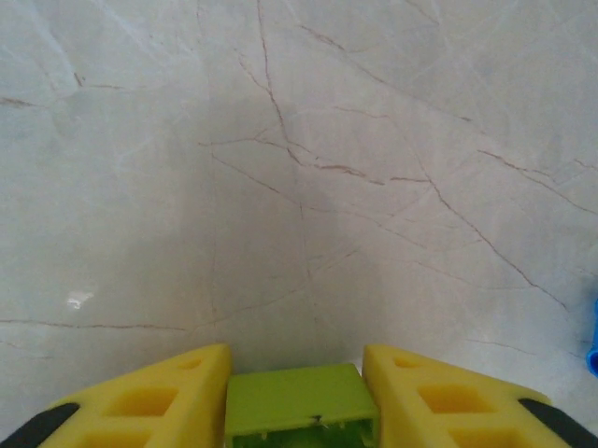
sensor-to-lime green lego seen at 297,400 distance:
0.077 meters
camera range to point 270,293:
0.091 meters
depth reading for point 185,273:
0.087 meters
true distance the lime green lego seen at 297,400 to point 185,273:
0.038 meters
